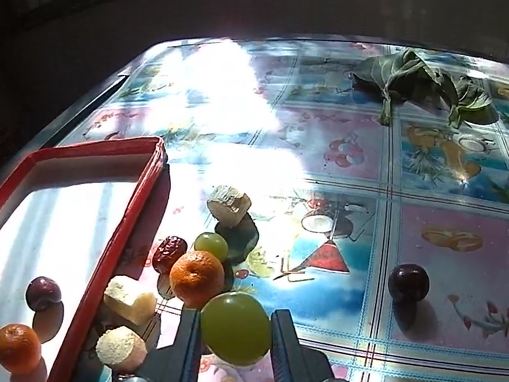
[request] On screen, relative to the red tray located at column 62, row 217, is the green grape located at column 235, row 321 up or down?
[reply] down
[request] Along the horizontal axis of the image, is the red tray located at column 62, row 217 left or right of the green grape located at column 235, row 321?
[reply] left
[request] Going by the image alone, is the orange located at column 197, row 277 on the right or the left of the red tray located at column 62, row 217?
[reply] right
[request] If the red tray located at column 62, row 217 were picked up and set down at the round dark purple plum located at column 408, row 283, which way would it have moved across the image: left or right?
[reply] right
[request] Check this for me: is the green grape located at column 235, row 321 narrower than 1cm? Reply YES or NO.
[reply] NO.
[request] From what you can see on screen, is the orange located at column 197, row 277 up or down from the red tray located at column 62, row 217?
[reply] down
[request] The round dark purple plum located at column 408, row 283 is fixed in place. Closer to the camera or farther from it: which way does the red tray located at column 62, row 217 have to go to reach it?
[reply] closer
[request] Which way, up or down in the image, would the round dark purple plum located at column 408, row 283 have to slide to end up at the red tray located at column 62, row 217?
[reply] up
